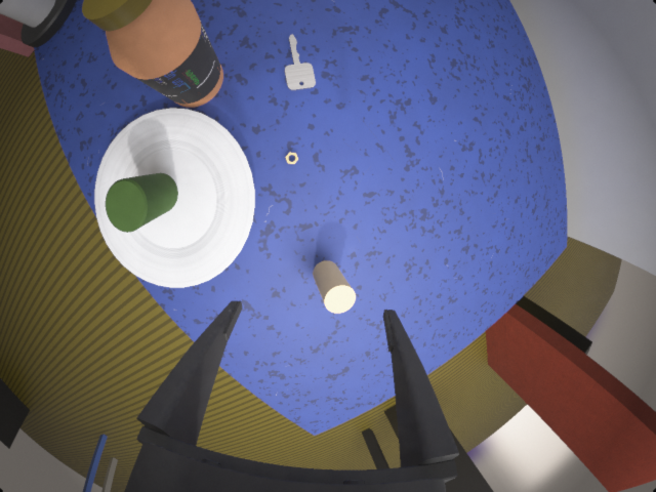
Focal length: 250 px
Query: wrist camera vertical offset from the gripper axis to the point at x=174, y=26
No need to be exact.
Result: Up 14 cm.
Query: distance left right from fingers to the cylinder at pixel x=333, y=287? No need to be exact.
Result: Right 1 cm.
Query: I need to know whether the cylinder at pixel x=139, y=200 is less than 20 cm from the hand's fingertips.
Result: Yes.
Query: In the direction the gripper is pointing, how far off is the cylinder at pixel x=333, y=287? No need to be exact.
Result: 7 cm.
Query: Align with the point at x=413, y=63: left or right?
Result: Right.
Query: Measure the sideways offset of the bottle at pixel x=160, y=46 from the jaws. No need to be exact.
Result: Left 7 cm.
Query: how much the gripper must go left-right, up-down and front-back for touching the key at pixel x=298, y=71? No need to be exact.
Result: Left 2 cm, up 13 cm and forward 14 cm.
